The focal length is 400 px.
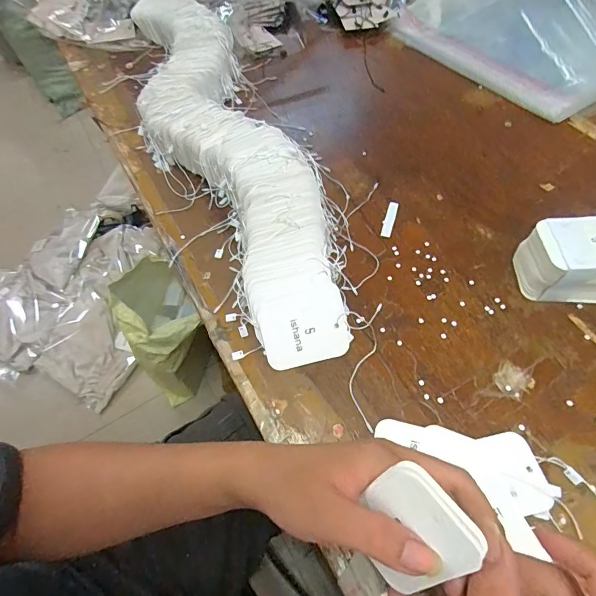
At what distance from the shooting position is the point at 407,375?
33.4 cm

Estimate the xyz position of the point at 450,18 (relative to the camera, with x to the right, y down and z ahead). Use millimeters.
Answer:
(238, -439, 599)

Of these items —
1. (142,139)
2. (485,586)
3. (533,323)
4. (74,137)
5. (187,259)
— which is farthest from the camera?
(74,137)

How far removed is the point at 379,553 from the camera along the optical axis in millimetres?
205

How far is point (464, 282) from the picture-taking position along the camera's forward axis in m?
0.372

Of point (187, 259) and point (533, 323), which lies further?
point (187, 259)

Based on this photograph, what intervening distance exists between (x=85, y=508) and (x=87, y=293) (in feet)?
3.253

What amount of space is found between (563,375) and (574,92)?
1.120ft

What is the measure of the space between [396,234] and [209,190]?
8.28 inches

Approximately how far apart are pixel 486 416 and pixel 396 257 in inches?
6.06

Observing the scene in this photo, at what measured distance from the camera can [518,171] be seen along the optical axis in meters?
0.437

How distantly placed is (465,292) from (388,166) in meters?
0.172

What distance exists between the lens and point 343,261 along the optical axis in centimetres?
38.7

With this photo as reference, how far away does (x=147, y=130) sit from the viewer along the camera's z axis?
441 mm

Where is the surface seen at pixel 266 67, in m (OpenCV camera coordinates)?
(-0.048, -0.343, 0.560)

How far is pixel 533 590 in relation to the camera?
0.196m

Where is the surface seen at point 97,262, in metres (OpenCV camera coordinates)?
(-0.619, -0.114, 1.183)

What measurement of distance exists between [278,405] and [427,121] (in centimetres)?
38.1

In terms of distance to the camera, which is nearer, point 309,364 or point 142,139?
point 309,364

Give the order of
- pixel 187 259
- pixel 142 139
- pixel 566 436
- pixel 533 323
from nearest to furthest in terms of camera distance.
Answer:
pixel 566 436
pixel 533 323
pixel 187 259
pixel 142 139

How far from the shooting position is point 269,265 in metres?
0.342

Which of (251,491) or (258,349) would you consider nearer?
(251,491)

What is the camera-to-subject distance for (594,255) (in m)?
0.320
